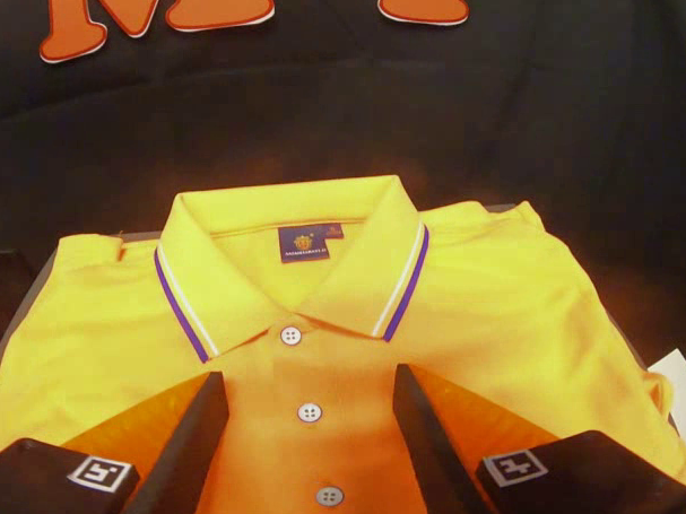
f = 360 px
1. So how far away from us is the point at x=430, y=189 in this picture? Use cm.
About 64.9 cm.
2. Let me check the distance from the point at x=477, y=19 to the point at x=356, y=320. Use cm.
The distance is about 59.7 cm.
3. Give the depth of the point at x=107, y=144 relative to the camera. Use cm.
It's about 44.7 cm away.
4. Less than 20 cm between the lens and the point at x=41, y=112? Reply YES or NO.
NO
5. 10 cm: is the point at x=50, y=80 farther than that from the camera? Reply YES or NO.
YES
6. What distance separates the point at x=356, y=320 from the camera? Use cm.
Around 15.7 cm.
